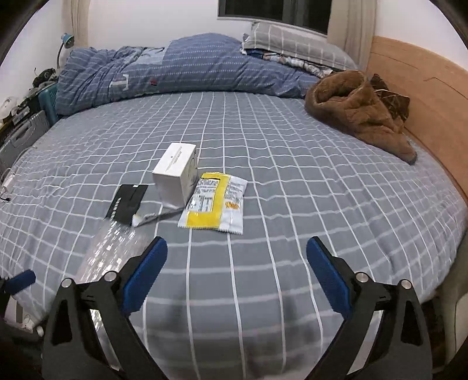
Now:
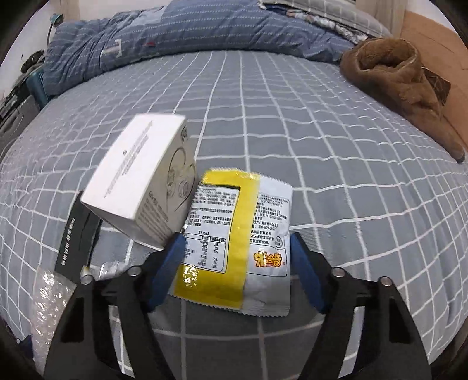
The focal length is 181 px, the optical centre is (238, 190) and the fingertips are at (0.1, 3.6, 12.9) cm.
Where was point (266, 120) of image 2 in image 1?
[237, 148]
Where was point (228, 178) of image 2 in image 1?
[214, 176]
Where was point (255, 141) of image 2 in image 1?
[229, 160]
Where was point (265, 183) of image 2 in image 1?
[232, 178]
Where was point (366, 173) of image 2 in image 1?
[298, 174]
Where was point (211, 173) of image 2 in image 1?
[205, 174]
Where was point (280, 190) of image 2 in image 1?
[240, 181]
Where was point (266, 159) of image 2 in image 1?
[234, 168]
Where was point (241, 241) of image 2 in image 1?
[220, 198]
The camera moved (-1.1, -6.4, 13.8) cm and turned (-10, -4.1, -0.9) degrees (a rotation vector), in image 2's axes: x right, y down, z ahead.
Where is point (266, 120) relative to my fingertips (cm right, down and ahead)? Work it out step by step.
Match in image 1: (237, 148)
Lens distortion: too large to triangulate
Depth by eye ≈ 21.5 cm
Right of the camera ≈ 3.6 cm
Down from the camera ≈ -8.9 cm
From the fingertips = (right, down, depth) - fingertips = (3.6, -8.9, 21.5) - (0.1, 3.6, 12.9) = (3.5, -12.5, 8.6) cm
Is that point where the fingertips would close? no
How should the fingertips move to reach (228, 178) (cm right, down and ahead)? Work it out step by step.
Match in image 1: (214, 176)
Lens distortion: small
With the camera's turn undone = (214, 176) rotated by (10, 4.1, 0.9) degrees = (227, 143)
Shift in y = 143 - 178 = -35 px
Pixels from centre = 143 - 190 = -47 px
Depth = (focal length * move down - pixels from centre * move ahead) / shift = (181 * (-6.4) - (-47) * 13.8) / (-35) = (-1158.4 - (-648.6)) / (-35) = -509.8 / (-35) = 14.6 cm
Right of the camera = (x - centre x) * depth / focal length = (228 - 238) * 14.6 / 181 = -0.8 cm
Down from the camera = (y - centre y) * depth / focal length = (178 - 190) * 14.6 / 181 = -1.0 cm
From the fingertips = (right, down, depth) - fingertips = (-0.8, -1.0, 14.6) - (0.1, 3.6, 12.9) = (-0.9, -4.6, 1.7) cm
Is that point where the fingertips would close? no
